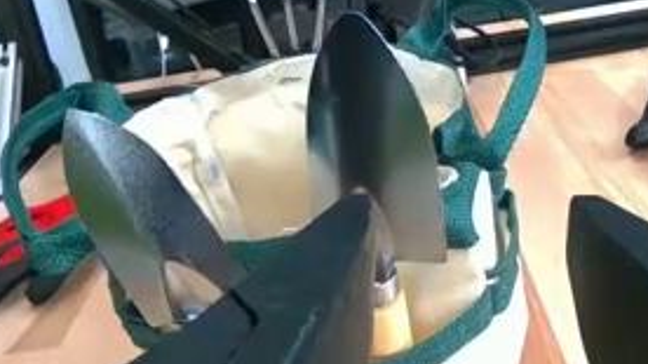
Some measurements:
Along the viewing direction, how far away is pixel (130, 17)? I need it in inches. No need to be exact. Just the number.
32
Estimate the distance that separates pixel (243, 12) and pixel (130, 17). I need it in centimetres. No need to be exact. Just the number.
36
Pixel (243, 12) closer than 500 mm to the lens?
no
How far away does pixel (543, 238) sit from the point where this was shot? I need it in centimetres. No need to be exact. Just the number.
47
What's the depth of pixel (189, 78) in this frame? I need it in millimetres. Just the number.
879
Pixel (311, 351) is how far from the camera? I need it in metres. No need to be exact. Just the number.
0.07
